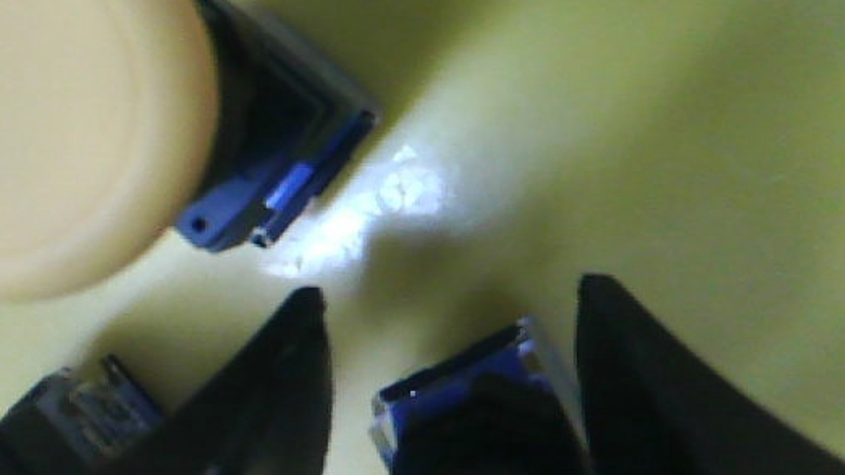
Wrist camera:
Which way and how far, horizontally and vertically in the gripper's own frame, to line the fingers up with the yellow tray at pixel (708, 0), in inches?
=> 1.7 to the right, 1.6 up
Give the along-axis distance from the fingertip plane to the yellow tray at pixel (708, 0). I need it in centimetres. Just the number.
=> 4.4
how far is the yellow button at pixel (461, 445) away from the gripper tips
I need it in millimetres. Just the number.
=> 14
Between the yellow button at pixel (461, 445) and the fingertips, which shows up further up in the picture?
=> the fingertips
